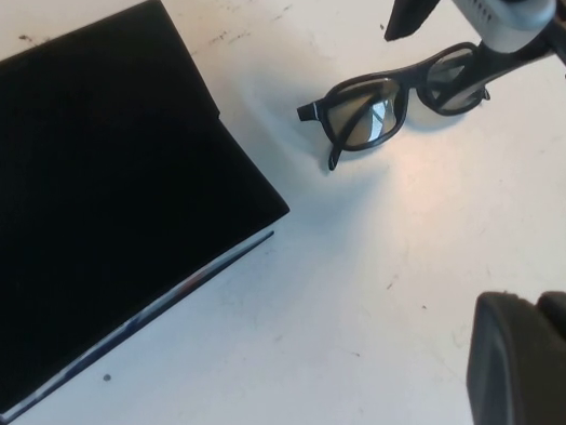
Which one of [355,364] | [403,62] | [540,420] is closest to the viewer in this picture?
[540,420]

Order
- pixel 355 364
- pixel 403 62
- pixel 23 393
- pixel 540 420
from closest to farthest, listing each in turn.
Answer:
pixel 540 420 → pixel 23 393 → pixel 355 364 → pixel 403 62

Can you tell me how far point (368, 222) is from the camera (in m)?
0.390

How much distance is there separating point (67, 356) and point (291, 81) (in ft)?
0.725

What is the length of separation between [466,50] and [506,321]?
1.073 feet

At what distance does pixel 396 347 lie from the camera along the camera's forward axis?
36.2cm

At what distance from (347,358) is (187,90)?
0.165m

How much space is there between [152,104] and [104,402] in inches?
5.71

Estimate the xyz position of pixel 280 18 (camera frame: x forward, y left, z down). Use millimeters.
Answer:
(432, 2, -128)

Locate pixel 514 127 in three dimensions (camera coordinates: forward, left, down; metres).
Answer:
(0.455, -0.161, -0.059)

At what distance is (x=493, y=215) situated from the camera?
0.419 metres

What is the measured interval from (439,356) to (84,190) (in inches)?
8.28

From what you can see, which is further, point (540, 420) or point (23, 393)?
point (23, 393)

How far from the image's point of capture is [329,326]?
356mm

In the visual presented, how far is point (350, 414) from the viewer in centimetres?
33.9

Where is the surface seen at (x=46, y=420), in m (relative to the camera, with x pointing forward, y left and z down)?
(0.298, 0.107, 0.094)

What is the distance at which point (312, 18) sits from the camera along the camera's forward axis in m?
0.440

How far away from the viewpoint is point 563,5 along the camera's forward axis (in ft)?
0.879

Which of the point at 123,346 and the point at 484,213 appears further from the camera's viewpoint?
the point at 484,213

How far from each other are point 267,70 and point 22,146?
17.2 centimetres

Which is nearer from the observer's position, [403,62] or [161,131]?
[161,131]

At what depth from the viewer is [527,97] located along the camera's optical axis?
1.543ft

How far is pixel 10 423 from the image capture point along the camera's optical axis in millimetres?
293
